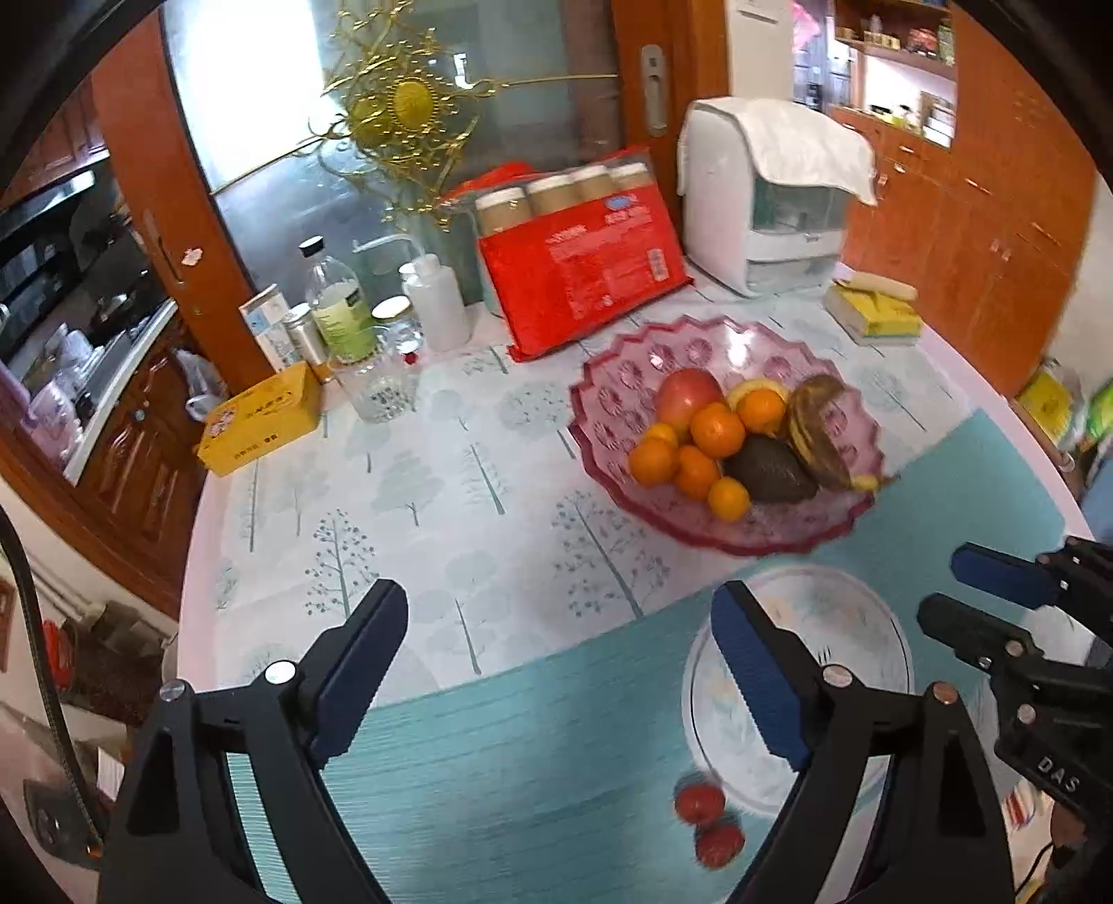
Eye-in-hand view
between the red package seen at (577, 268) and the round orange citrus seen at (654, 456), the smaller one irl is the round orange citrus.
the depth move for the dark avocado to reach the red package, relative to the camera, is farther
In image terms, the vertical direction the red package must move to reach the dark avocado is down.
